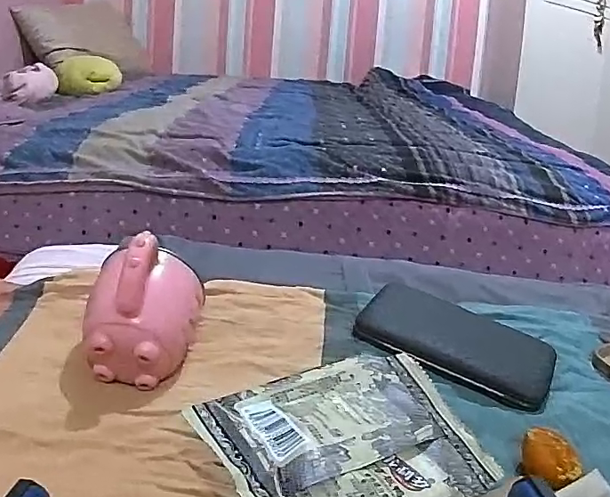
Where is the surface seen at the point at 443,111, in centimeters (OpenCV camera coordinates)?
(47.9, -48.3, 184.1)

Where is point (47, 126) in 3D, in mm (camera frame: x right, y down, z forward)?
(-572, -291, 1130)

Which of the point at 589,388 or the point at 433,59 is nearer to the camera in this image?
the point at 589,388

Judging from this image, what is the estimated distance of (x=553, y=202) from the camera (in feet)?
3.143

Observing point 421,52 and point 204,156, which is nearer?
point 204,156

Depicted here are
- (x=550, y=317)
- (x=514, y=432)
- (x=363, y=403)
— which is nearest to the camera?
(x=363, y=403)

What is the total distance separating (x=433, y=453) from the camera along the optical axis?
23.8 centimetres

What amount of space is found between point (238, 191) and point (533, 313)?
0.603 meters

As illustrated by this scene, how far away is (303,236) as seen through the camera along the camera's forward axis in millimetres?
964

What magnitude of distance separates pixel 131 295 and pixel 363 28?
105.42 inches

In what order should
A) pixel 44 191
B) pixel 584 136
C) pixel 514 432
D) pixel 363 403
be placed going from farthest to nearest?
pixel 584 136
pixel 44 191
pixel 514 432
pixel 363 403

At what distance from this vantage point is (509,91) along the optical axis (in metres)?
2.286

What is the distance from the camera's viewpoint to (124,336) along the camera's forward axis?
31.7 centimetres

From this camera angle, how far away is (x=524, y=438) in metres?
0.299

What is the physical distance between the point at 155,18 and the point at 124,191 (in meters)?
2.129

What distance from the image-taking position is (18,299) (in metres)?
0.414

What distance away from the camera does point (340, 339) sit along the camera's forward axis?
403 millimetres

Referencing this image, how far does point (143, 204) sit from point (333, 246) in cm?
34.7

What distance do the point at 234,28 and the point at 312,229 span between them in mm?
2108

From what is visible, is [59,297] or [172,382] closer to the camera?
[172,382]

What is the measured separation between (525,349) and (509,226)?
59.5cm

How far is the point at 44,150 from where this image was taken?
1.026 m

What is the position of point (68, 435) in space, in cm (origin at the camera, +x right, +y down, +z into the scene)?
(-13.6, 10.4, 28.2)
